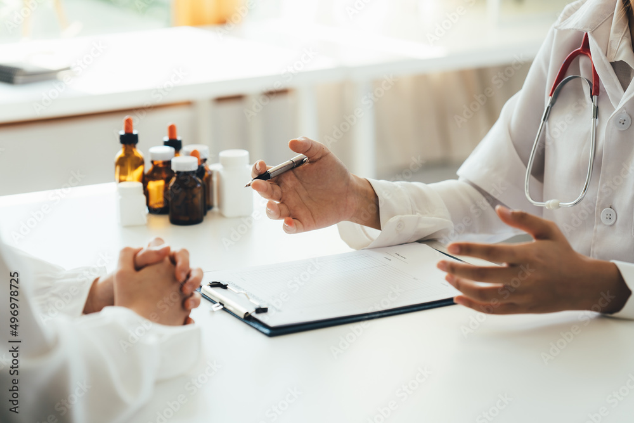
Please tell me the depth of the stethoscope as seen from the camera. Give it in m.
1.32
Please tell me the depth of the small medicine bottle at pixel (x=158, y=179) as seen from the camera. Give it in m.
1.42
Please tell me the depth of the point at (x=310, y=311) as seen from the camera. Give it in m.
1.10
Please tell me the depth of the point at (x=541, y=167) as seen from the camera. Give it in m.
1.42
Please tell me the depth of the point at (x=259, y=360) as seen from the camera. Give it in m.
1.02
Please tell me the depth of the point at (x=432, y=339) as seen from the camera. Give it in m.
1.06
